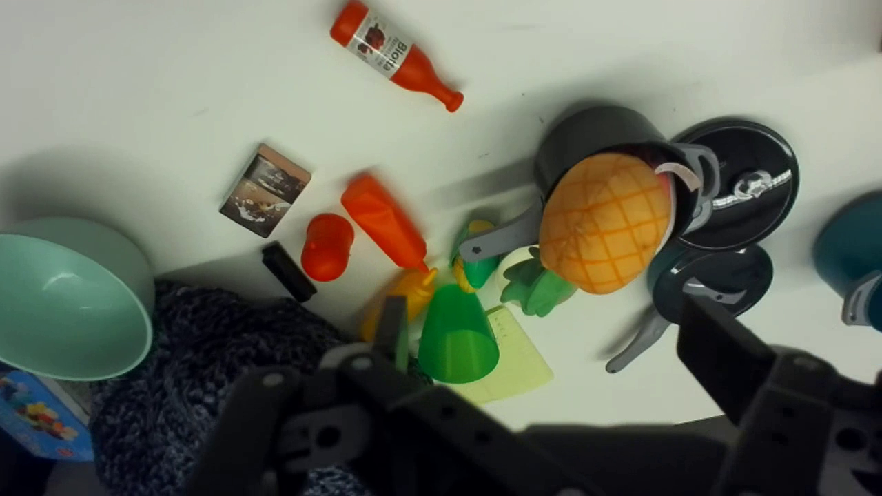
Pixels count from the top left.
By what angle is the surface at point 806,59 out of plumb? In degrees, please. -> 90 deg
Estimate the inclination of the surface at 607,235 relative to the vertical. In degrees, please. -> 70 deg
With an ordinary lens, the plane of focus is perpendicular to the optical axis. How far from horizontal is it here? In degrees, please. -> 36 deg
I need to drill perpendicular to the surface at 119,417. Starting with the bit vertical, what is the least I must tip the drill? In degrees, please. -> 35 deg
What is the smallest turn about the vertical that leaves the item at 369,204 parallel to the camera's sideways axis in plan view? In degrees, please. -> 56 deg
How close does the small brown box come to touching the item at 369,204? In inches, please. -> 1.2 in
